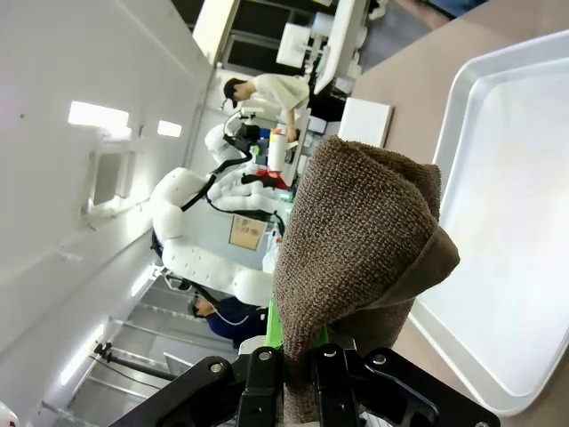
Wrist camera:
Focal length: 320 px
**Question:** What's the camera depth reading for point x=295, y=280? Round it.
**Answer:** About 11 cm.

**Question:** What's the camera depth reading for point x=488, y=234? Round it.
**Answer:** About 31 cm.

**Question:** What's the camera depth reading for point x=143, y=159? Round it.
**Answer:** About 359 cm.

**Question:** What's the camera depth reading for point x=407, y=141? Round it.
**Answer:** About 59 cm.

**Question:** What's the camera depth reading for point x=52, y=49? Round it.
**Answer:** About 150 cm.

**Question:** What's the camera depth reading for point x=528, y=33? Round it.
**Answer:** About 26 cm.

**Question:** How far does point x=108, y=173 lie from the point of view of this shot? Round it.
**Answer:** About 279 cm.

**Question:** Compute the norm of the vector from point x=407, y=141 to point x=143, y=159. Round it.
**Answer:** About 361 cm.

